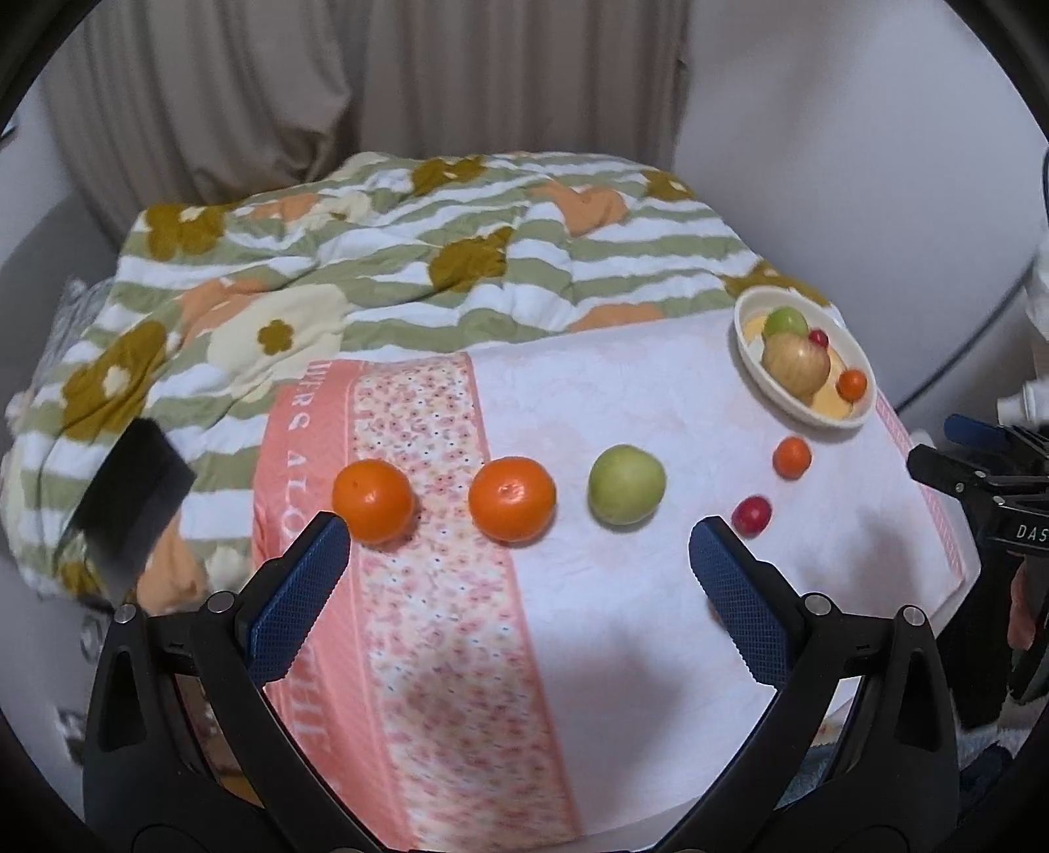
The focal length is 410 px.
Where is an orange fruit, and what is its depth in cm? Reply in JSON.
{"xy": [511, 490], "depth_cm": 24.9}
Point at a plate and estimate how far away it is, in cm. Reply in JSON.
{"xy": [759, 300], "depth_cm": 40.6}
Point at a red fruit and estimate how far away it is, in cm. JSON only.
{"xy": [752, 516], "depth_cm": 25.9}
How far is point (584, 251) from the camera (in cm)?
80.4
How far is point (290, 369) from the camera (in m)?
0.585
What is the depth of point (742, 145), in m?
0.874
